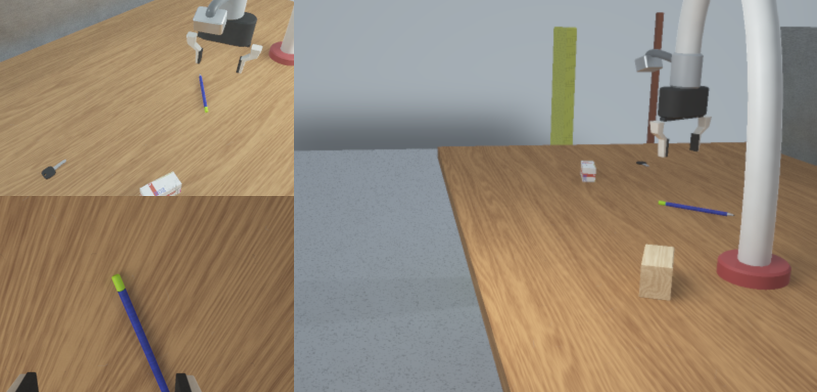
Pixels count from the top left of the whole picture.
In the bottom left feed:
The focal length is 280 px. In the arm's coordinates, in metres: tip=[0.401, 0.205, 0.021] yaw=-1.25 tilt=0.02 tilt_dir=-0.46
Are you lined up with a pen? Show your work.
Pen: at (141, 335)
Where the gripper would land: (113, 317)
Gap right in the picture ≈ 0.024 m
Gap up in the picture ≈ -0.014 m
Picture right, in the arm's axes = (cos(yaw), sin(yaw)) = (cos(-1.25), sin(-1.25)) = (0.315, -0.949)
Picture up, in the arm's axes = (-sin(yaw), cos(yaw)) = (0.949, 0.315)
Move = gap right · picture right + gap up · picture up = 0.024 · (0.315, -0.949) + (-0.014) · (0.949, 0.315) = (-0.006, -0.027) m
Target = tip + move = (0.401, 0.205) + (-0.006, -0.027) = (0.395, 0.178) m
Distance to move = √((-0.006)² + (-0.027)²) = 0.028 m
Lined up (within 0.02 m)? 0.028 ≥ 0.02, so no
